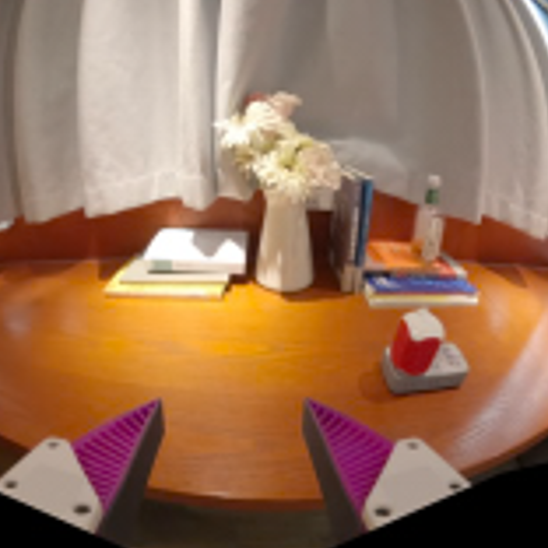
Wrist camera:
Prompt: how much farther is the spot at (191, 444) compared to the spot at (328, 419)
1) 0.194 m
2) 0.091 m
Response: 1) 0.194 m

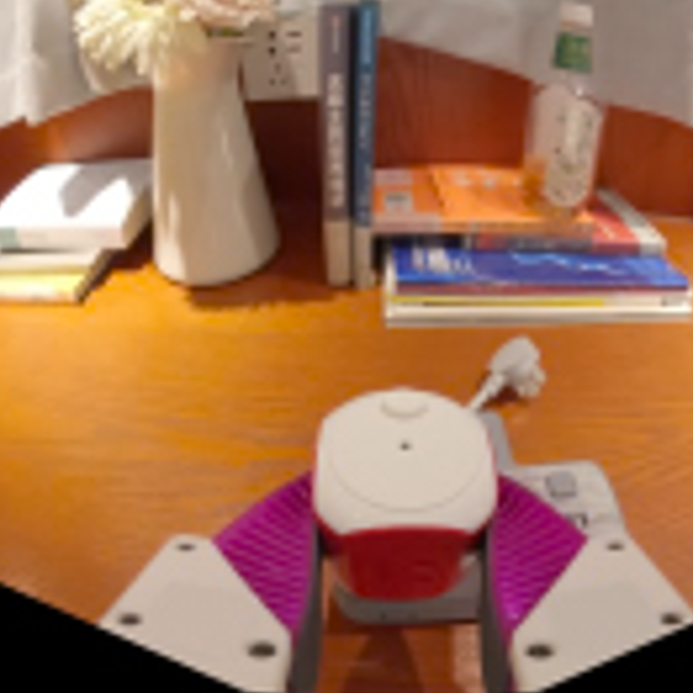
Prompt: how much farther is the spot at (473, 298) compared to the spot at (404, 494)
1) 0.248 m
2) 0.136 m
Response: 1) 0.248 m

